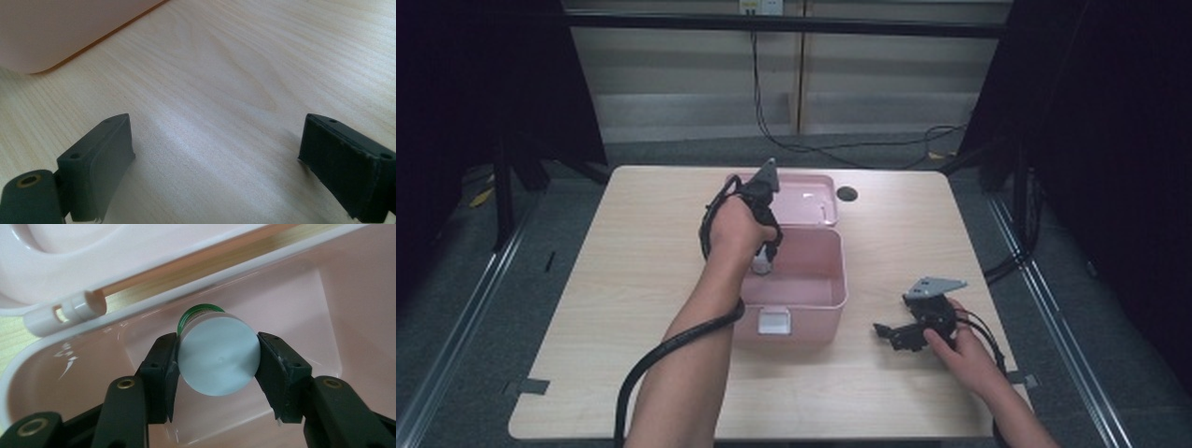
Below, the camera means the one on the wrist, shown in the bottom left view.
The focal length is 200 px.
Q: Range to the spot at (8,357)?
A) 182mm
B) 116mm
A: A
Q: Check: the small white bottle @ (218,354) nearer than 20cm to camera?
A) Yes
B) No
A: A
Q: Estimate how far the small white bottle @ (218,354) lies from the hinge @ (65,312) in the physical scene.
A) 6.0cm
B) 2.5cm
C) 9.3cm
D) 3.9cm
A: A
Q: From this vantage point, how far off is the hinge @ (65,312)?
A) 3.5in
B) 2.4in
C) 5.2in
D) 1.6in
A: B
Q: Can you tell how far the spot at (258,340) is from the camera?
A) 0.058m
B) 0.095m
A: B
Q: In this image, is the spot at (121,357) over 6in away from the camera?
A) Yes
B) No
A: A
